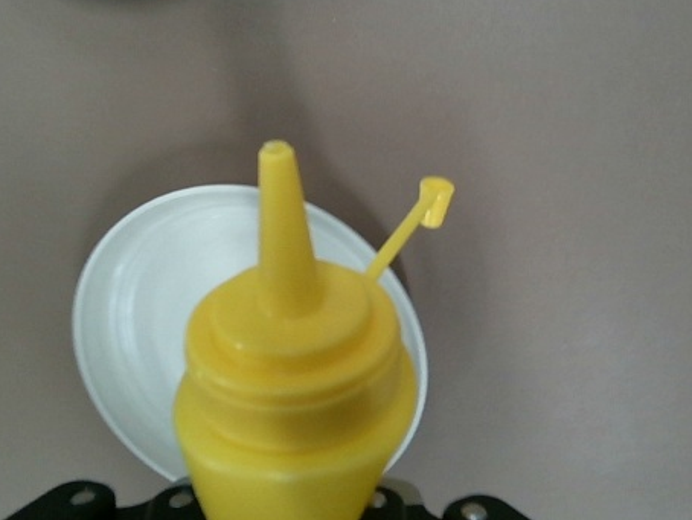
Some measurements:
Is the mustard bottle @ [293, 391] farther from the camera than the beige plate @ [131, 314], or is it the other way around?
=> beige plate
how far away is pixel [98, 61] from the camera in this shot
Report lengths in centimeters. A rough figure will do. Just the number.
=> 31
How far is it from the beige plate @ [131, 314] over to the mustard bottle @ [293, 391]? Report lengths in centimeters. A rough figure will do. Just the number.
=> 28
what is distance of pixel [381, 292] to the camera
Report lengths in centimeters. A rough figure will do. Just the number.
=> 10
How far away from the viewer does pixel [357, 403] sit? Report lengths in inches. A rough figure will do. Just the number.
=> 4
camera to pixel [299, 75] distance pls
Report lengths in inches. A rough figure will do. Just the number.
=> 12
